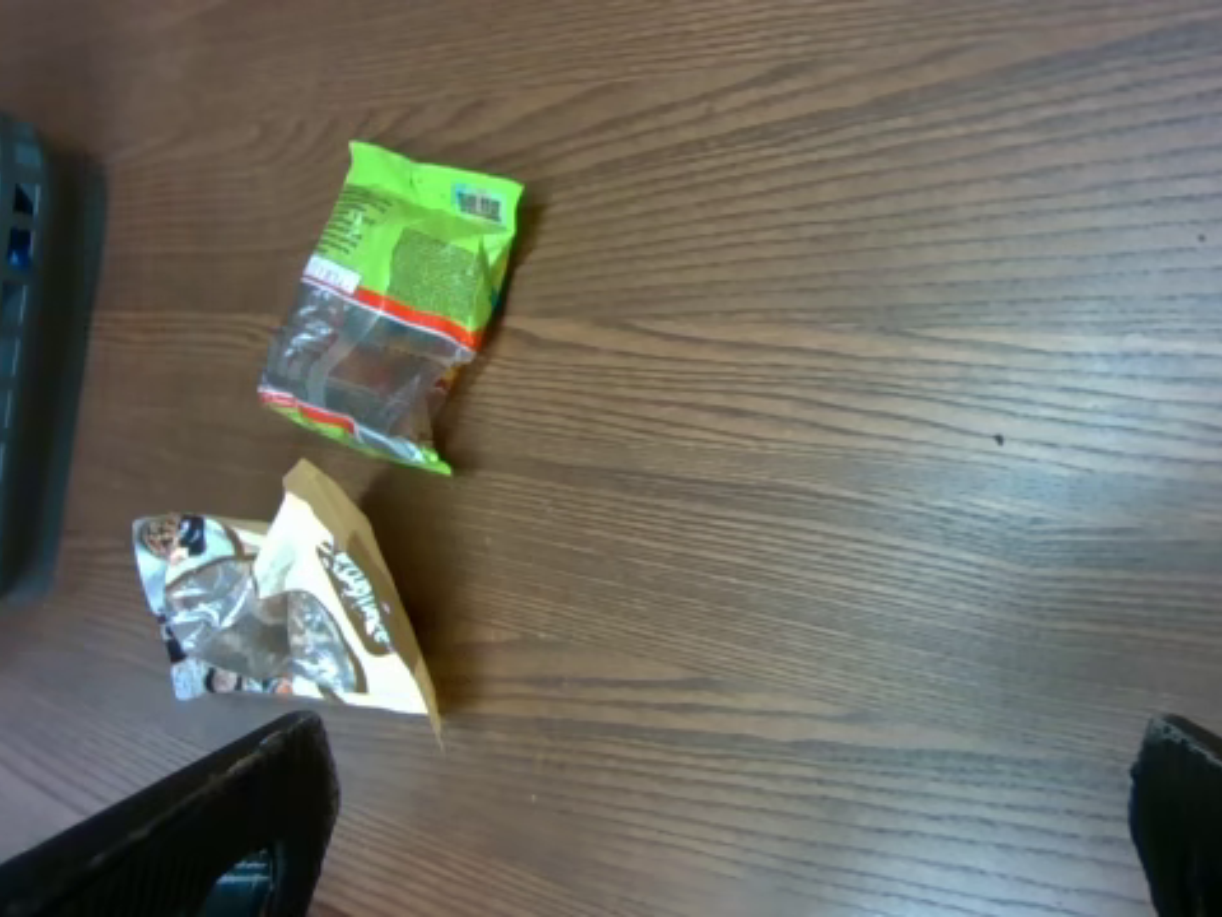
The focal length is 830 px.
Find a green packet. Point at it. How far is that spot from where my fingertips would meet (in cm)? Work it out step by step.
Where the fingertips would meet: at (726, 758), depth ≈ 9.5 cm
Green packet: at (375, 342), depth ≈ 43.4 cm
Forward = object depth − fingertip depth = 43.4 − 9.5 = 33.9 cm
Right of the fingertips ≈ -18.6 cm
Down from the fingertips ≈ -9.4 cm
Straight-line distance = √(forward² + right² + down²) = √(33.9² + (-18.6)² + (-9.4)²) = 39.8 cm
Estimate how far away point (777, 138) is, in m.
0.378
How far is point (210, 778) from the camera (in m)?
0.075
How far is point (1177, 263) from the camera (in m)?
0.309
